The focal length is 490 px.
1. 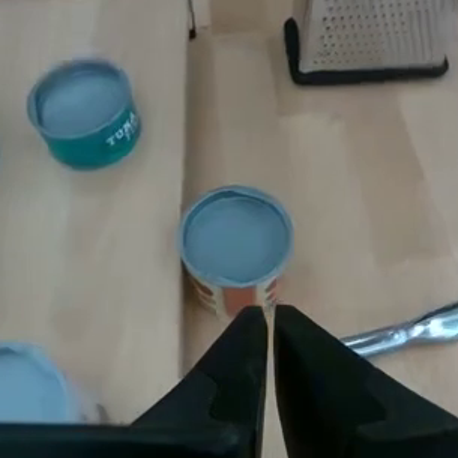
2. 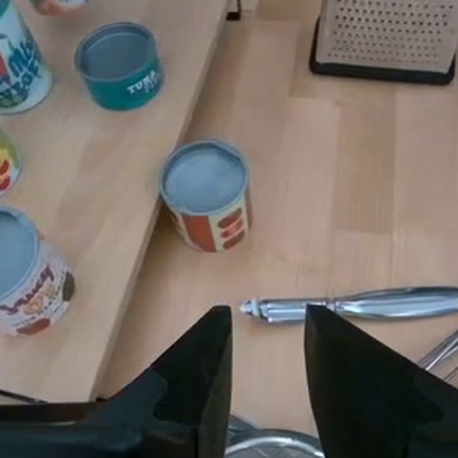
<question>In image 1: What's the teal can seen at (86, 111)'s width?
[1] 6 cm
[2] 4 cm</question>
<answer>1</answer>
